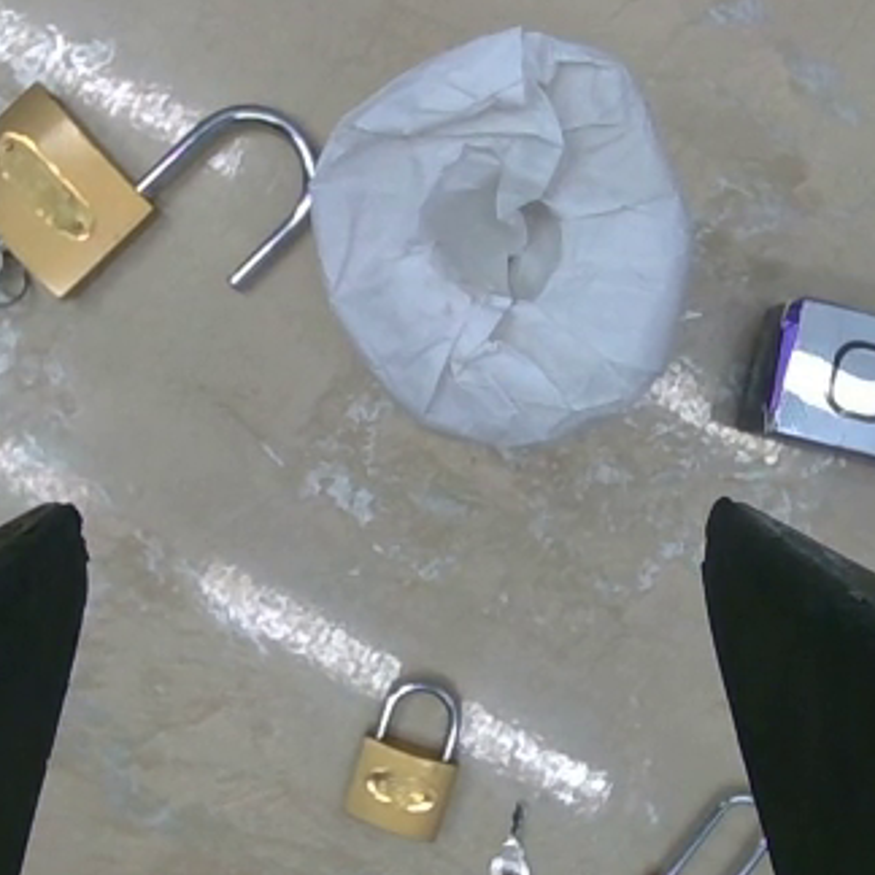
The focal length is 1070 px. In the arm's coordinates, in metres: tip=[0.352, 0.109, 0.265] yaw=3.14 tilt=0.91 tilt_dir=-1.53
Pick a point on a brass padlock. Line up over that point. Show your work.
Brass padlock: at (401, 787)
Spot straight below the gripper: (436, 465)
Offset right in the image ~ -0.014 m
Offset up in the image ~ -0.118 m
Image right, in the arm's axes = (cos(yaw), sin(yaw)) = (cos(3.14), sin(3.14)) = (-1.000, 0.002)
Image up, in the arm's axes = (-sin(yaw), cos(yaw)) = (-0.002, -1.000)
Move = offset right * image right + offset up * image up = -0.014 * (-1.000, 0.002) + (-0.118) * (-0.002, -1.000) = (0.014, 0.118) m
New position = tip + move = (0.352, 0.109) + (0.014, 0.118) = (0.366, 0.227) m
Distance to move = sqrt(0.014**2 + 0.118**2) = 0.119 m
Lined up already (within 0.02 m)? 0.119 >= 0.02, so no
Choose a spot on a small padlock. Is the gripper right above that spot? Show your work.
Small padlock: at (36, 176)
Spot straight below the gripper: (436, 465)
Offset right in the image ~ -0.147 m
Offset up in the image ~ 0.108 m
Image right, in the arm's axes = (cos(yaw), sin(yaw)) = (cos(3.14), sin(3.14)) = (-1.000, 0.002)
Image up, in the arm's axes = (-sin(yaw), cos(yaw)) = (-0.002, -1.000)
Move = offset right * image right + offset up * image up = -0.147 * (-1.000, 0.002) + 0.108 * (-0.002, -1.000) = (0.147, -0.108) m
New position = tip + move = (0.352, 0.109) + (0.147, -0.108) = (0.499, 0.001) m
Distance to move = sqrt(0.147**2 + (-0.108)**2) = 0.182 m
Lined up (within 0.02 m)? 0.182 >= 0.02, so no
